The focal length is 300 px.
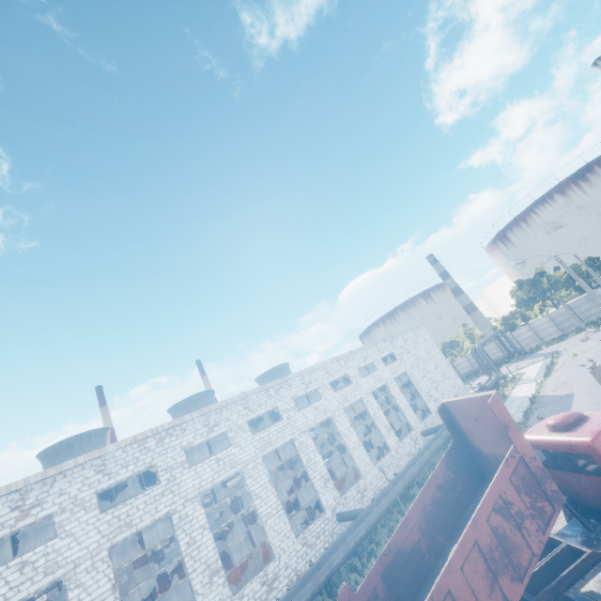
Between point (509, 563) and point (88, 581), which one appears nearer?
point (509, 563)

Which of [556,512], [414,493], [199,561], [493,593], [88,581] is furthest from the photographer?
[414,493]

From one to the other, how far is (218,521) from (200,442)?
38.5 metres

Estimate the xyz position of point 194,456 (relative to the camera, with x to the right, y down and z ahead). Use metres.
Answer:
(-12.17, 18.02, 34.62)

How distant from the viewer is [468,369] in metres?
56.1

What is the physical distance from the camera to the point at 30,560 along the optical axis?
41.6 feet

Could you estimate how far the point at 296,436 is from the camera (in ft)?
74.2

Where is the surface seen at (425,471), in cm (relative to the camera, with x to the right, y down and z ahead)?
(973, 1330, 2331)

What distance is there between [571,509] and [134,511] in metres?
18.1

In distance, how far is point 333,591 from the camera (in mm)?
14586

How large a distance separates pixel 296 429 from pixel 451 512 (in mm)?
14745

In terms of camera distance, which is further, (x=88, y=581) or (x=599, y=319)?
(x=599, y=319)

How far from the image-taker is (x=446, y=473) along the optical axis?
986 cm

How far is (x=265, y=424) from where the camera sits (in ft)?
136

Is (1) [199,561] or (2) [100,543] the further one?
(1) [199,561]

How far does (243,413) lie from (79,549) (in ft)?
33.9

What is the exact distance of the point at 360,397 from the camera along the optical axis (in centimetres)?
2850

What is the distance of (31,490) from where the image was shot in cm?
1382

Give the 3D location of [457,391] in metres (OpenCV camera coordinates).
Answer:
(20.15, 11.61, 38.50)

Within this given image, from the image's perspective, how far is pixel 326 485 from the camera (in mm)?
21656

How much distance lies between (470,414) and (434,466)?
17.0 metres

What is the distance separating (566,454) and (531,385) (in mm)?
24770

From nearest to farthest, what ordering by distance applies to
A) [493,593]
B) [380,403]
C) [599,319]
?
1. [493,593]
2. [380,403]
3. [599,319]
